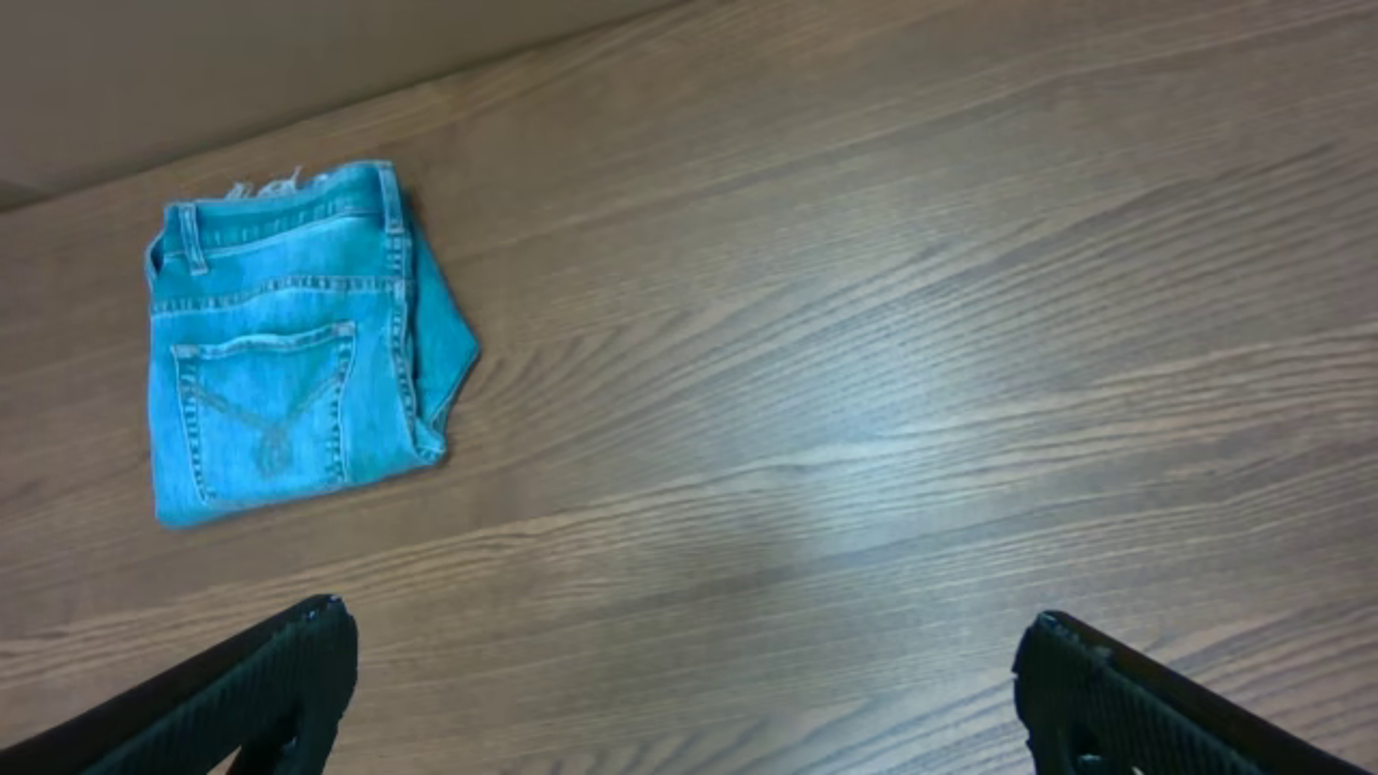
- To pick up the folded light-blue denim jeans located at [291, 334], how wide is it across? Answer in centimeters.
- 23cm
- Please tell me the depth of the folded light-blue denim jeans located at [291, 334] as seen from the camera. Answer in centimeters.
- 50cm
- For this image, determine the depth of the brown wooden tabletop located at [905, 369]. Answer in centimeters.
- 48cm
